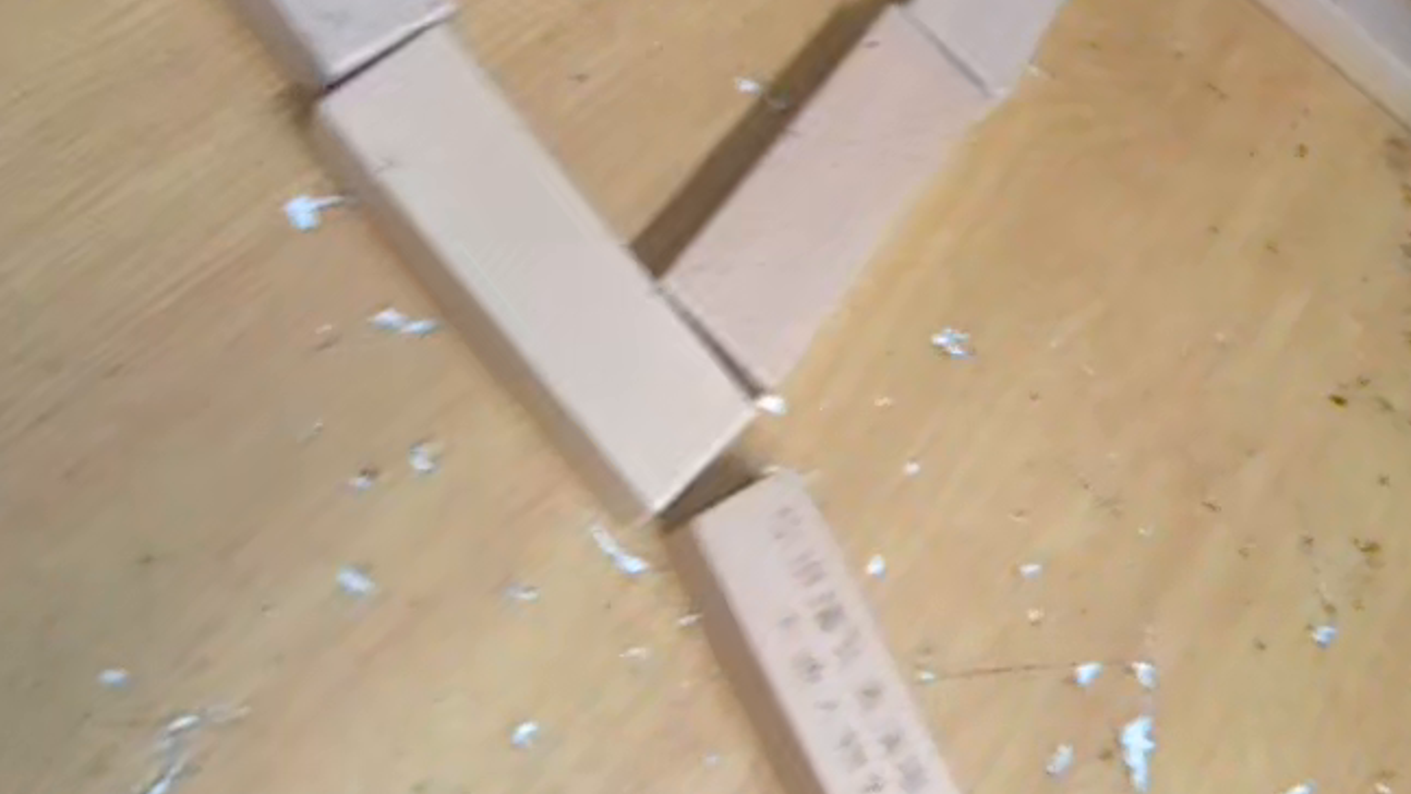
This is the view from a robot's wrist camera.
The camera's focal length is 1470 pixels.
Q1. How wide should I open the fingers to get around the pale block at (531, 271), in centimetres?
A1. Close to 3.1 cm.

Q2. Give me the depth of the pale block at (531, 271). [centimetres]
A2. Depth: 26.3 cm.

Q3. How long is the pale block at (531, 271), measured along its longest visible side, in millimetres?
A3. Around 90 mm, longest side.

